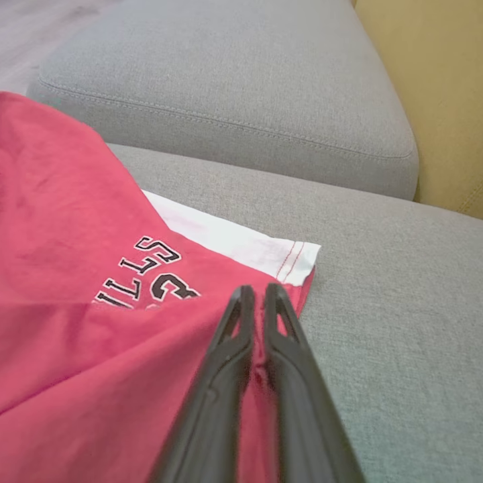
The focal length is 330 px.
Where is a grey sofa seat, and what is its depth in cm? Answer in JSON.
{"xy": [243, 82], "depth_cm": 43.2}
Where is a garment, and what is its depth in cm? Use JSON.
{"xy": [11, 304], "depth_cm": 10.5}
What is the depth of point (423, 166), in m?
0.492
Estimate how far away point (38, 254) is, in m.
0.158
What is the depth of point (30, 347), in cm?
10.4
